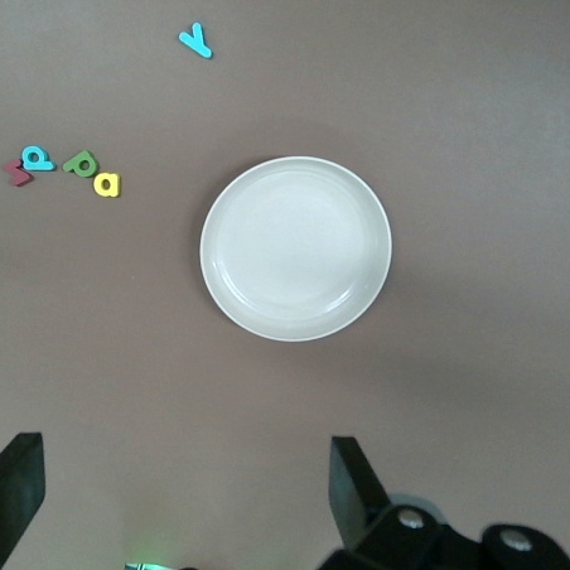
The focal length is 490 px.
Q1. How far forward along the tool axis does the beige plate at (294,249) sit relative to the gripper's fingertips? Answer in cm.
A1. 37.0cm

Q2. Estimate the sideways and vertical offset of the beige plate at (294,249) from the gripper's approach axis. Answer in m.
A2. right: 0.090m, up: 0.039m

